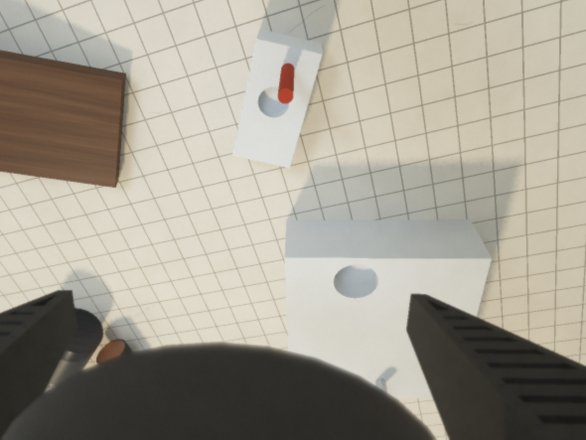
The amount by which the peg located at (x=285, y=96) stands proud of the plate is 5.1 cm.
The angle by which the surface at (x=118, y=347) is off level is 90°.
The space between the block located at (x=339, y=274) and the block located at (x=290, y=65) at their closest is 6.2 cm.
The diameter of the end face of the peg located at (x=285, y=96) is 0.8 cm.
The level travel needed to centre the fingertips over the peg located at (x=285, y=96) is 3.2 cm.
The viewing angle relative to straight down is 34°.
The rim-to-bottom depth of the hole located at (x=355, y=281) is 1.5 cm.
